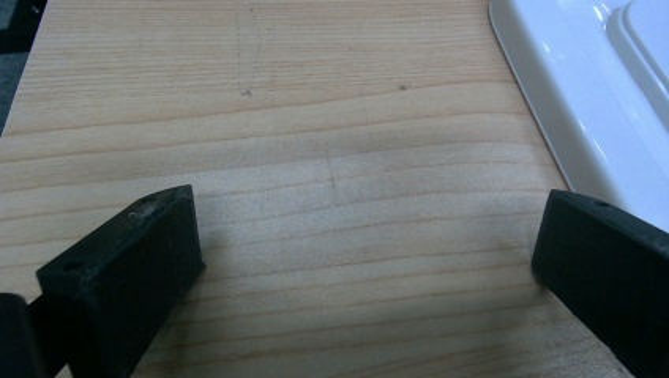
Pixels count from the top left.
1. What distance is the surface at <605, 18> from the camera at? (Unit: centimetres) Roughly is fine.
13 centimetres.
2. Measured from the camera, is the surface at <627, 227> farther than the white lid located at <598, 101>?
No
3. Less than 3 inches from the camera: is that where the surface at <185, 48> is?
No
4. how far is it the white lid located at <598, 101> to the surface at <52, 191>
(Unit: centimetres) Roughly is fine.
It's about 17 centimetres.
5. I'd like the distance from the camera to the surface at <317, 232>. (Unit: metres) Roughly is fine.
The depth is 0.10 metres.
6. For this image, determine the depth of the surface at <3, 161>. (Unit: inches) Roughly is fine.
It's roughly 4 inches from the lens.
